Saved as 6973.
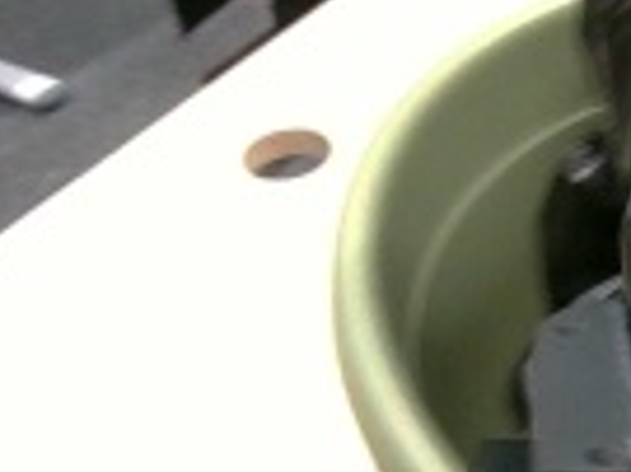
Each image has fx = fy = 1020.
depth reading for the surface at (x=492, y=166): 24.2 cm
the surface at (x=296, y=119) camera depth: 59.4 cm
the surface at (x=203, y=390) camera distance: 43.9 cm
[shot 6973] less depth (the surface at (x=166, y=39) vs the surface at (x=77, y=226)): the surface at (x=77, y=226)
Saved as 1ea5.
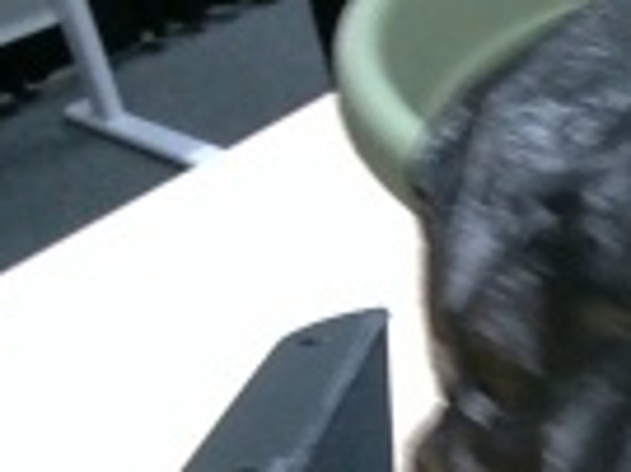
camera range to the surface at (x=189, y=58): 262.5 cm
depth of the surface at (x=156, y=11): 270.6 cm
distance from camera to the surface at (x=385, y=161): 16.5 cm
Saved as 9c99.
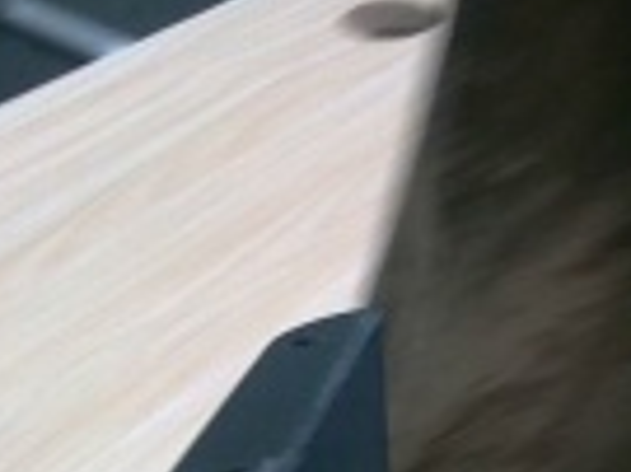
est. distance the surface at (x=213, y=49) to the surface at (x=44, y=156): 11.1 cm
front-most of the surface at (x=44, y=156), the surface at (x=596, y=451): the surface at (x=596, y=451)
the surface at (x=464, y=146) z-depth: 14.0 cm
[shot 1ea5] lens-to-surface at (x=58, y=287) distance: 53.1 cm
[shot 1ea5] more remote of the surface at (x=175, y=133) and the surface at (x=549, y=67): the surface at (x=175, y=133)
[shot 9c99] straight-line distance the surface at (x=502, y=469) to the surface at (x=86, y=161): 32.9 cm
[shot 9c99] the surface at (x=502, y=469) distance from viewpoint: 15.7 cm
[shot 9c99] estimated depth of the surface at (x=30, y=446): 32.4 cm
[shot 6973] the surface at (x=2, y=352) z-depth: 48.0 cm
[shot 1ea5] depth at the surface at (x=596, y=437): 12.1 cm
